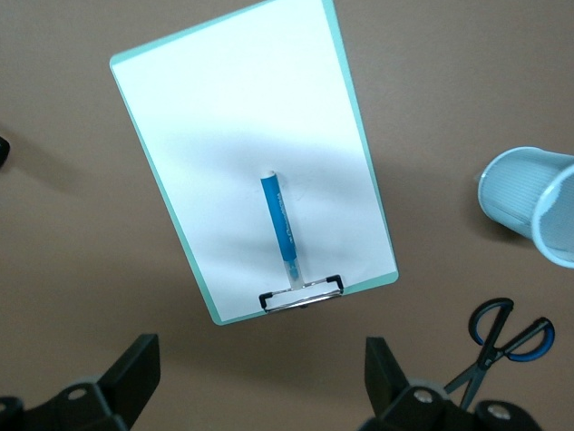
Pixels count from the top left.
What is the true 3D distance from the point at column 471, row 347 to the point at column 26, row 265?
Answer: 53.4 cm
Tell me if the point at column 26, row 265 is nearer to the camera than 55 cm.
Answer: Yes.
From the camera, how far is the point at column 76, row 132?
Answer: Looks like 36.4 cm.
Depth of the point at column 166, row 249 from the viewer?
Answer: 39.5 cm from the camera.
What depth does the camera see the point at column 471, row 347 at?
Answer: The depth is 40.9 cm.
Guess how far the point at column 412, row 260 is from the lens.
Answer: 38.4 cm, roughly.
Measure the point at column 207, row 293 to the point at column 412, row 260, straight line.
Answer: Close to 23.5 cm.
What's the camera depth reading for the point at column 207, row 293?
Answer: 40.6 cm, roughly.
